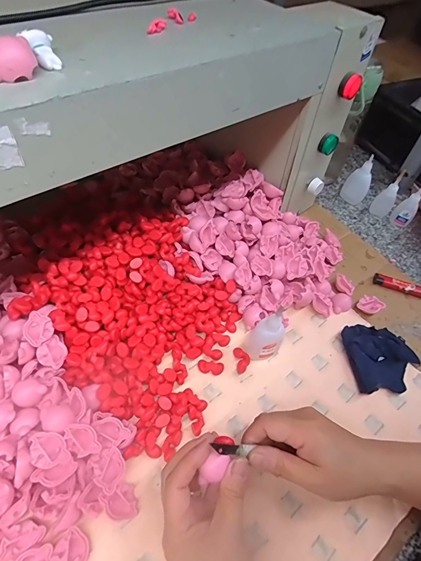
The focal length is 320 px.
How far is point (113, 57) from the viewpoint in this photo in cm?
25.8

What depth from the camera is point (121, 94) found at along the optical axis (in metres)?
0.234

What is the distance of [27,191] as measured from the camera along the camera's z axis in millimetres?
236

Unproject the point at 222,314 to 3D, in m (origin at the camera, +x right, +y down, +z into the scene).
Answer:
(0.017, 0.046, 0.435)

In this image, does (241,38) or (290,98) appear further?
(290,98)

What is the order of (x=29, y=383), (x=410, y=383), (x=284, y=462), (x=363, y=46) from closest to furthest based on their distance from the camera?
1. (x=284, y=462)
2. (x=29, y=383)
3. (x=363, y=46)
4. (x=410, y=383)

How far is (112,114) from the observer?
23.8 cm

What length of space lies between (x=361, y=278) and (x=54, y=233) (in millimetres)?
454

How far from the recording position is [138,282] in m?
0.404

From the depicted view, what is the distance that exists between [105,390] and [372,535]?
0.300 m

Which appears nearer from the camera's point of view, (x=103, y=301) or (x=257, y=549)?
(x=257, y=549)

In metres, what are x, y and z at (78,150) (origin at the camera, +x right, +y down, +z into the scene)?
(-0.097, -0.096, 0.239)

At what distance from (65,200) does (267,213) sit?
0.316 meters

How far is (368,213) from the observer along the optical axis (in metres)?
0.591

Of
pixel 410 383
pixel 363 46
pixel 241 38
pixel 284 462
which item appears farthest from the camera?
pixel 410 383

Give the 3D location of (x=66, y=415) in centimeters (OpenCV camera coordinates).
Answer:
(-14.1, 13.2, 32.1)

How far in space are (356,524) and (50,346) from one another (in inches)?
14.04

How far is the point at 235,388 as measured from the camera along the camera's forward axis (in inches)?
15.17

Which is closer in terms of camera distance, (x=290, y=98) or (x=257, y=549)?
(x=257, y=549)

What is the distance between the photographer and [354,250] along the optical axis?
20.78 inches

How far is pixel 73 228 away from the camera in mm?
426

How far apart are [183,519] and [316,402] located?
203 millimetres

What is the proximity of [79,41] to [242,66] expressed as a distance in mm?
136
